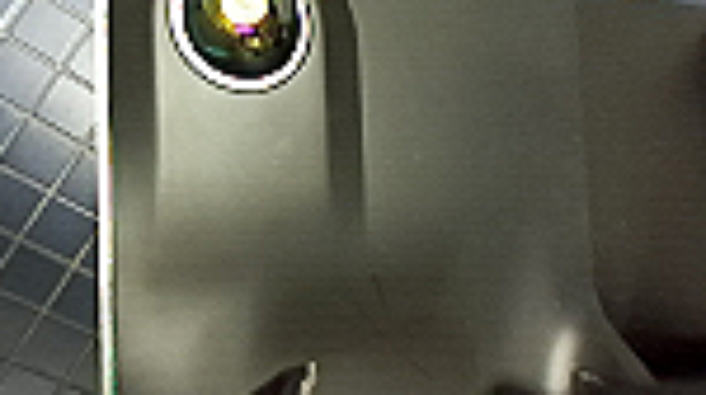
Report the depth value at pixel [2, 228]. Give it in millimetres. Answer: 399 mm.
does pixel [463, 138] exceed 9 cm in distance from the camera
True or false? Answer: True.
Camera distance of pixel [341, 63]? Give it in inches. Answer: 7.4 in.
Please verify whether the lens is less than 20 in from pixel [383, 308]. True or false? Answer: True.
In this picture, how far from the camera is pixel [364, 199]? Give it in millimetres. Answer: 186 mm.
